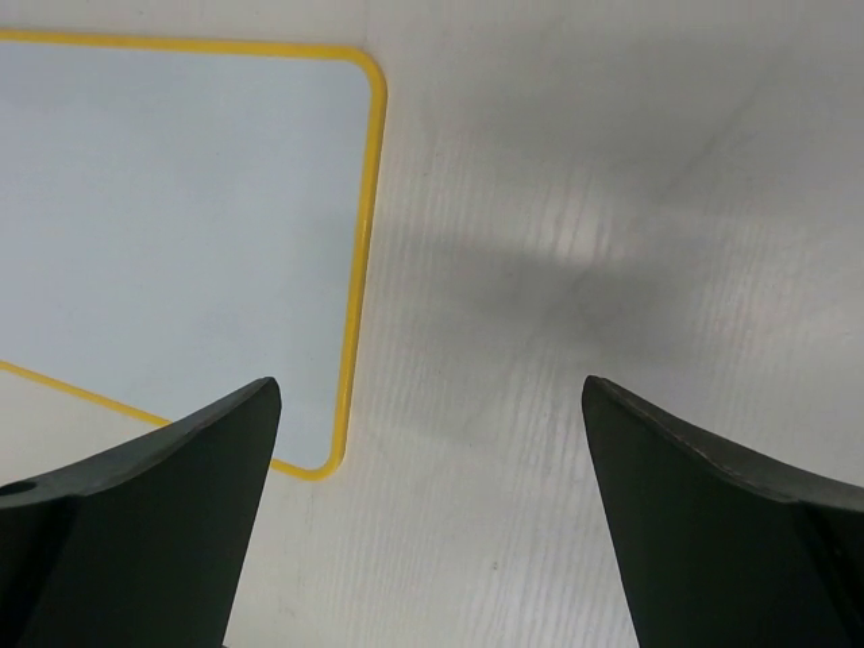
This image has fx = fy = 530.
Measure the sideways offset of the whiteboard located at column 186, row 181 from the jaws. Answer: The side offset from the fingertips to the whiteboard works out to 13.1 cm to the left.
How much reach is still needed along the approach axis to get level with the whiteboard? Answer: For the fingertips to be even with the whiteboard, the arm must advance 15.9 cm.
